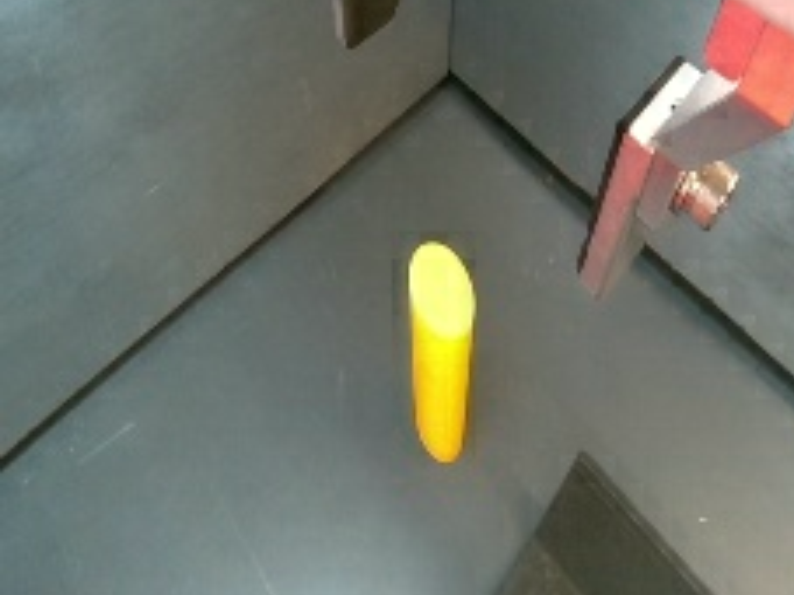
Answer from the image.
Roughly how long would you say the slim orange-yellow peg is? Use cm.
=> The longest measurement of the slim orange-yellow peg is around 9.8 cm.
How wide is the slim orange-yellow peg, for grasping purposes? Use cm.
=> A gripper closing on the slim orange-yellow peg needs an opening of about 2.3 cm.
